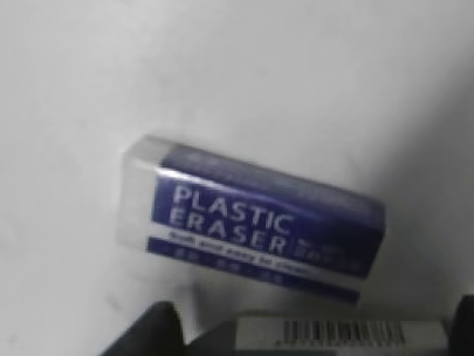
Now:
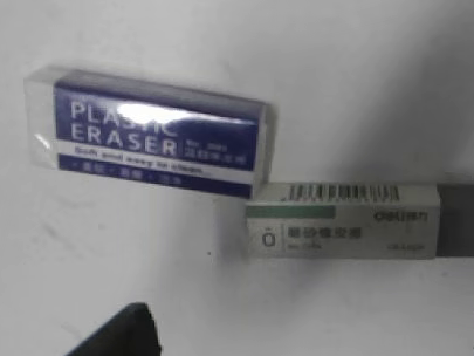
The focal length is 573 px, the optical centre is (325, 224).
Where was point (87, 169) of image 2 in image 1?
[179, 255]
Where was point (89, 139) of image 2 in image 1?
[188, 226]
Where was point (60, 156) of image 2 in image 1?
[151, 239]
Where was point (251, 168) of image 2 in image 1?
[364, 275]
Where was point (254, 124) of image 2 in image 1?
[380, 230]
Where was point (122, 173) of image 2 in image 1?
[217, 264]
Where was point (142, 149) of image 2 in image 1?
[246, 243]
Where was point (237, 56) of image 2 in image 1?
[366, 151]
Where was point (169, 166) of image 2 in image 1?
[272, 263]
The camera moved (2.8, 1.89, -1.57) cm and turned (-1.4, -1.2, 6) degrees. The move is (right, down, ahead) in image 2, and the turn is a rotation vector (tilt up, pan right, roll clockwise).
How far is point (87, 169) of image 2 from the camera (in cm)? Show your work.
Match in image 1: (179, 255)
Lens distortion: small
Without the rotation = (179, 255) rotated by (1.4, 1.2, -6) degrees = (195, 255)
Disparity in x = 195 - 87 = 108 px
Pixels from centre = 195 - 325 = -130 px
Depth = (focal length * move right - pixels from centre * move ahead) / disparity = (573 * 2.8 - (-130) * (-1.57)) / 108 = (1604.4 - 204.1) / 108 = 1400.3 / 108 = 13.0 cm
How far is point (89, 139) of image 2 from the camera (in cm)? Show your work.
Match in image 1: (188, 226)
Lens distortion: small
Without the rotation = (188, 226) rotated by (1.4, 1.2, -6) degrees = (201, 226)
Disparity in x = 201 - 89 = 112 px
Pixels from centre = 201 - 325 = -124 px
Depth = (focal length * move right - pixels from centre * move ahead) / disparity = (573 * 2.8 - (-124) * (-1.57)) / 112 = (1604.4 - 194.68) / 112 = 1409.72 / 112 = 12.6 cm
